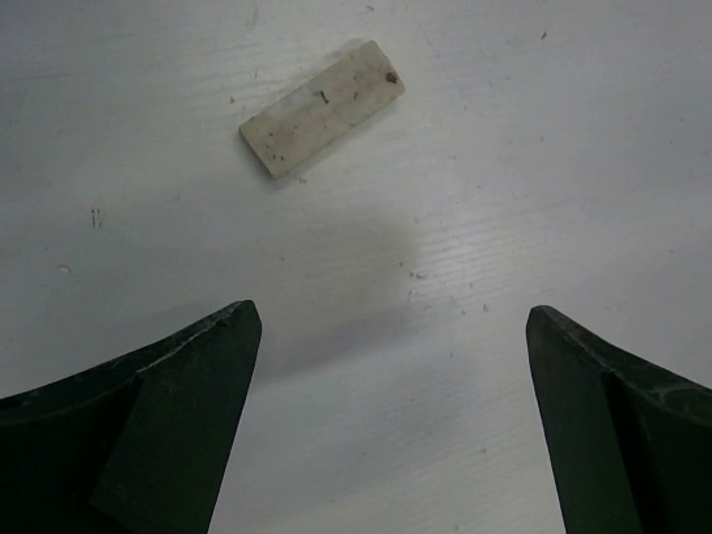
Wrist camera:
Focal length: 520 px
Q1. Tell me whether the jaws would still fall short of the small beige block at 361,83 once pushed 6.2in along their axis.
A1. No

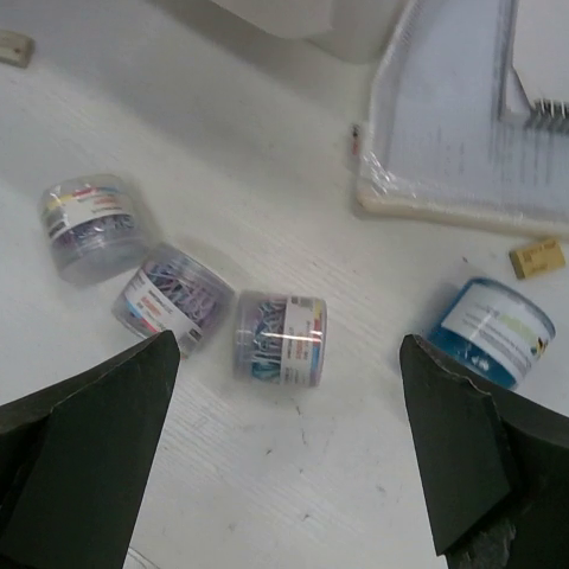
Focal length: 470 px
Q2. Tell me whether the jaws would still fall short of the small pale rectangular block at 4,46 once pushed 18in along their axis.
A2. No

